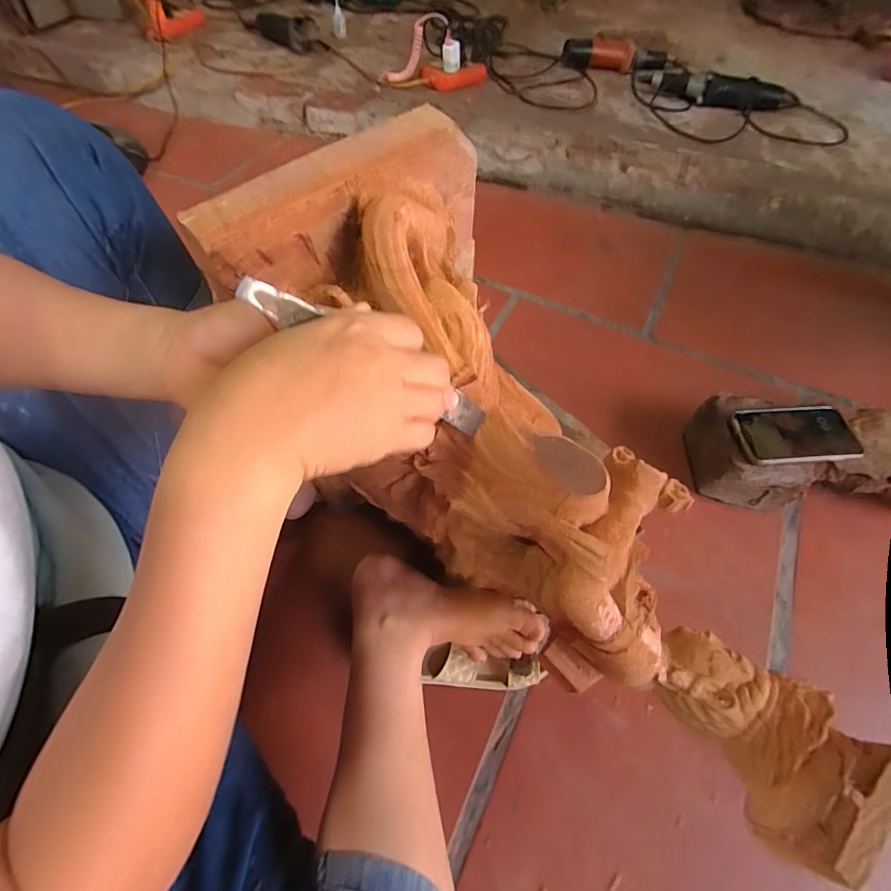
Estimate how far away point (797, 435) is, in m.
0.54
